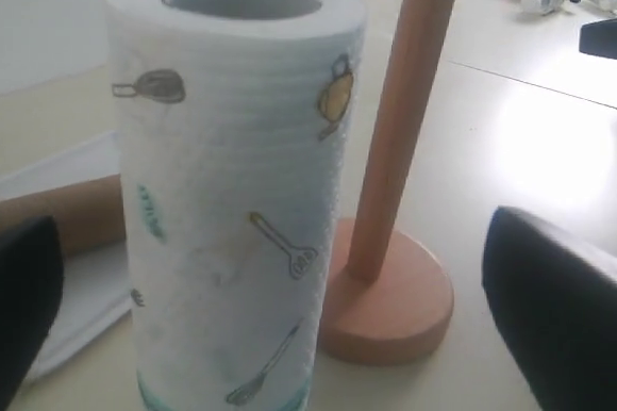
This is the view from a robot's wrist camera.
(1) From the camera's view, to reach the roll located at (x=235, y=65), which way must the cardboard tube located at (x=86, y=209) travel horizontally?
A: right
B: left
Solution: A
(2) Benchmarked against the roll, is the cardboard tube farther or closer from the viewer's standpoint?
A: closer
B: farther
Solution: B
(3) To get the cardboard tube to the roll, which way does it have to go in the frame: down or up?
A: up
B: down
Solution: A
